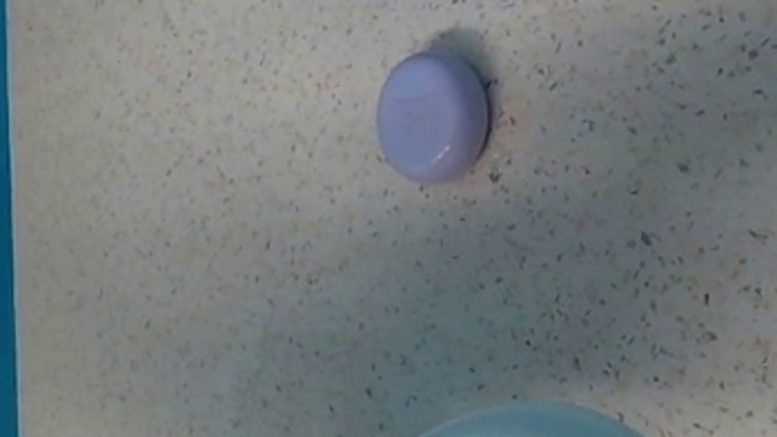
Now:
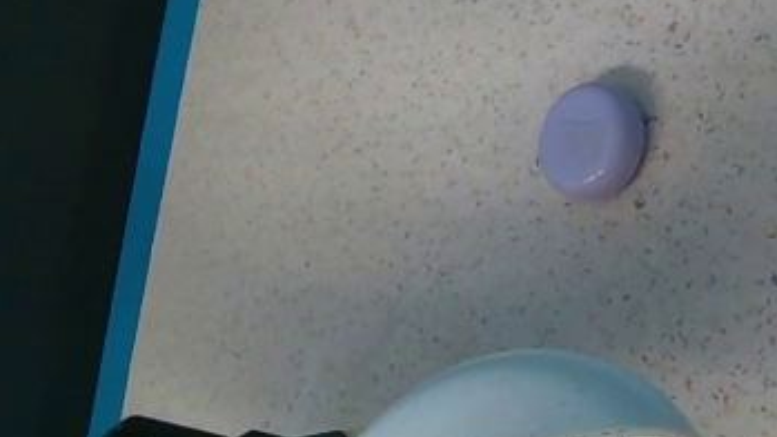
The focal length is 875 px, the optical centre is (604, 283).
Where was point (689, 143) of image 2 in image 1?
[534, 104]
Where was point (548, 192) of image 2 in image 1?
[399, 179]
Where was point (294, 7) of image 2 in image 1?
[106, 13]
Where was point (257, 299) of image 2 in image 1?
[130, 336]
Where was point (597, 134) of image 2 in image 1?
[434, 110]
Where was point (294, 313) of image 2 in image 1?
[171, 345]
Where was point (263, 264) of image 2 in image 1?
[129, 297]
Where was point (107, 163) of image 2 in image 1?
out of view
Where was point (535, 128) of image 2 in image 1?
[375, 110]
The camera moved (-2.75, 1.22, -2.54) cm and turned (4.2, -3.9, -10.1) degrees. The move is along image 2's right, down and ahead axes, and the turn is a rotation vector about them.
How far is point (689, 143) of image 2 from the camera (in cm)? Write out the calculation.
Match in image 1: (534, 104)
Lens distortion: small
With the camera's turn undone = (534, 104) rotated by (-4.2, 3.9, 10.1) degrees = (620, 166)
Shift in x = 620 - 689 = -69 px
Pixels from centre = 620 - 604 = 16 px
Depth = (focal length * move right - pixels from centre * move ahead) / shift = (875 * (-2.75) - 16 * (-2.54)) / (-69) = (-2406.25 - (-40.64)) / (-69) = -2365.61 / (-69) = 34.3 cm
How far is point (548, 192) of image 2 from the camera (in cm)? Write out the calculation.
Match in image 1: (399, 179)
Lens distortion: small
With the camera's turn undone = (399, 179) rotated by (-4.2, 3.9, 10.1) degrees = (477, 216)
Shift in x = 477 - 548 = -71 px
Pixels from centre = 477 - 604 = -127 px
Depth = (focal length * move right - pixels from centre * move ahead) / shift = (875 * (-2.75) - (-127) * (-2.54)) / (-71) = (-2406.25 - 322.58) / (-71) = -2728.83 / (-71) = 38.4 cm
